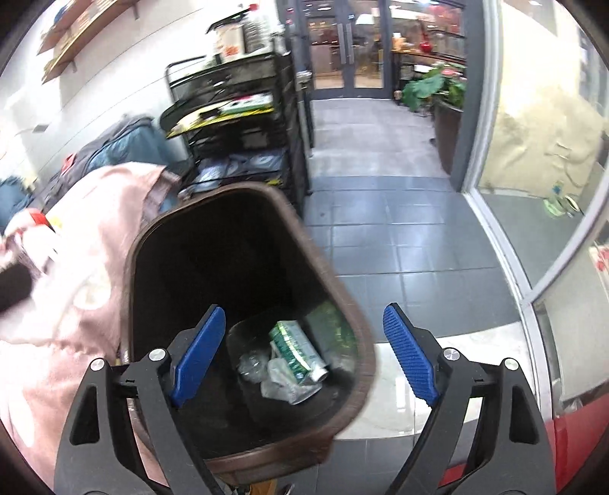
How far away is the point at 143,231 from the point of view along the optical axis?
0.259 m

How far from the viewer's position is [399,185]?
4.520ft

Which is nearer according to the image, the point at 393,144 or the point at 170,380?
the point at 170,380

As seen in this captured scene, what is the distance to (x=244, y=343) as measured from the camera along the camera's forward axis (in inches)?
18.09

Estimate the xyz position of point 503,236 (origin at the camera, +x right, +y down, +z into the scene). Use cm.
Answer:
(101.3, -5.1, 88.3)

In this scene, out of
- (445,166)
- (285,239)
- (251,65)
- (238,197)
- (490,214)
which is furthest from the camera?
(445,166)

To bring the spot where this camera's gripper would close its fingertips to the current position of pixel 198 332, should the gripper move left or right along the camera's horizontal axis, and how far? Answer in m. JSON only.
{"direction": "left", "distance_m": 0.044}

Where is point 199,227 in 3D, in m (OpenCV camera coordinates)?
(-0.152, -0.027, 0.311)

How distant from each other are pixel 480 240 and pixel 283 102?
44.16 inches

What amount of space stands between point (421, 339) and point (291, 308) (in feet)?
1.422

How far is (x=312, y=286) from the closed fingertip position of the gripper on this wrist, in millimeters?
108

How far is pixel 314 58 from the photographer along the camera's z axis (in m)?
3.043

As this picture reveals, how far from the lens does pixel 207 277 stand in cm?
36.9

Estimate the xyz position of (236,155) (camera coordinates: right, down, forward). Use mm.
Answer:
(-237, -312, 739)

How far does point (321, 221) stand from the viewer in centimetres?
121.4

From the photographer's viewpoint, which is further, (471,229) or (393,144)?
(393,144)

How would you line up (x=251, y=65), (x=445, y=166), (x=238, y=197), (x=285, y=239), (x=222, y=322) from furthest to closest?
(x=445, y=166) → (x=251, y=65) → (x=238, y=197) → (x=285, y=239) → (x=222, y=322)

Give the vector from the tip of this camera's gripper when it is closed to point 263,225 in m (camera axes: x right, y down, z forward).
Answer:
(-0.059, -0.066, 0.193)

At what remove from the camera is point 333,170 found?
179.8cm

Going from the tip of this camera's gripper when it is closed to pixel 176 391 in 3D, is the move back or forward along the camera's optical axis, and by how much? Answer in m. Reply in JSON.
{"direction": "back", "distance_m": 0.073}

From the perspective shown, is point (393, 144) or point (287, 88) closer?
point (287, 88)

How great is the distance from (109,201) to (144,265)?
126 mm

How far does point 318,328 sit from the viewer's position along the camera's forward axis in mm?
348

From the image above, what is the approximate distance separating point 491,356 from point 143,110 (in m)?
2.106

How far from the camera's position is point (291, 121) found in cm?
70.9

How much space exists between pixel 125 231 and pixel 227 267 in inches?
7.09

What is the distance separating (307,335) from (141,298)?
0.300m
